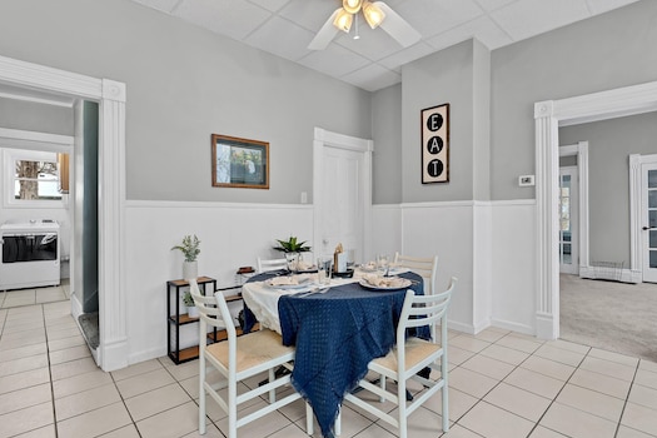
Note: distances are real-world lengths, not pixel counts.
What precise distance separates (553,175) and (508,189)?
1.44ft

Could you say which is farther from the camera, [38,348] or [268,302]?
[38,348]

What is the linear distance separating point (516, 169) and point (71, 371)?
435cm

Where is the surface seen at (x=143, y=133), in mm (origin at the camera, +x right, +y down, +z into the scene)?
(-1536, -718, 3012)

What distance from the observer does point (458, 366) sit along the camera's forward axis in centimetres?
277

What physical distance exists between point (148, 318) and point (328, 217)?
2217mm

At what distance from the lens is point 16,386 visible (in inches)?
105

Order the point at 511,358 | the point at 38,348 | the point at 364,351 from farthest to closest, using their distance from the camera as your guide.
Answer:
the point at 38,348 > the point at 511,358 > the point at 364,351

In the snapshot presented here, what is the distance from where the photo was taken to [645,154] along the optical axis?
18.6 feet

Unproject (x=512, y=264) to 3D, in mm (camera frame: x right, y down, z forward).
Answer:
(1909, 471, 3473)

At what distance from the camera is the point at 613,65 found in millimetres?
2863

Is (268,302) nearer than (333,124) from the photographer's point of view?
Yes

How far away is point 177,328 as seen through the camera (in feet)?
9.62

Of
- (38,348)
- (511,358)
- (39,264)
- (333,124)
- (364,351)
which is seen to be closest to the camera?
(364,351)

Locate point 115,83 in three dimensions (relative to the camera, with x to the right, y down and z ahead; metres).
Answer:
(-1.67, -1.07, 2.86)

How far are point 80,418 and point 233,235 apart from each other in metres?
1.75

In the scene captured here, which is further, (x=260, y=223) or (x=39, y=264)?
(x=39, y=264)

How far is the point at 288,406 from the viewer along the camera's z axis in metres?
2.31

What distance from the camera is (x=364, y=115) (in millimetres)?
4734

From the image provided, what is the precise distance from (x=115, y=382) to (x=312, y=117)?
314 centimetres

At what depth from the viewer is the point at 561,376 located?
2.54 meters

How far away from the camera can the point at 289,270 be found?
2592mm

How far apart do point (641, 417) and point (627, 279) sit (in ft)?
16.4
